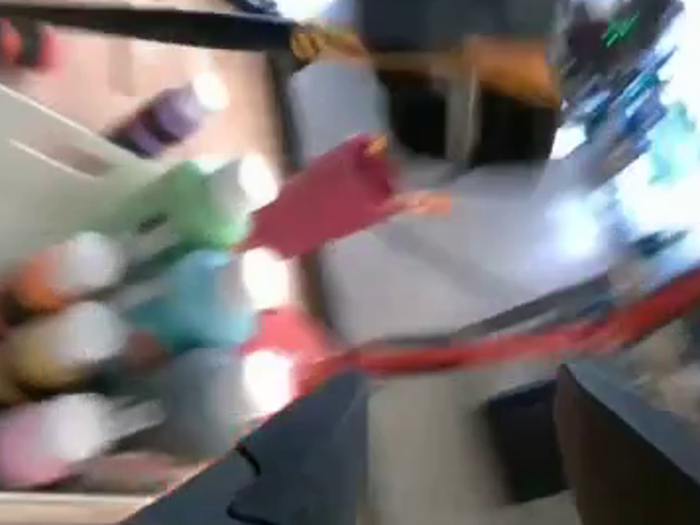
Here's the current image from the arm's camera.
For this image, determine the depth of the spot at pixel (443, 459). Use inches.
97.2 in.
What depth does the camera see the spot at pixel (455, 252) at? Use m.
3.422 m.
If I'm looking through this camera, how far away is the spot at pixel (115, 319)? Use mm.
308 mm.
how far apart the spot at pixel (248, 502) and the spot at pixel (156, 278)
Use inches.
10.2 in.
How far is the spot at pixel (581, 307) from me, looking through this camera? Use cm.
296.3 cm.
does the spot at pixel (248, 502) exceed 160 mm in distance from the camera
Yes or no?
No.
